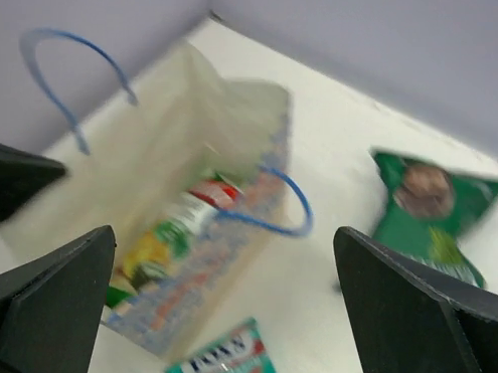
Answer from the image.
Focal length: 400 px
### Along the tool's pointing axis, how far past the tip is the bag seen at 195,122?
34.8 cm

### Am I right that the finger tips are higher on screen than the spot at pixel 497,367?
yes

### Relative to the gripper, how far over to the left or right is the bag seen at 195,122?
left: 4.4 cm

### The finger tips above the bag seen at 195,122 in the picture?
no

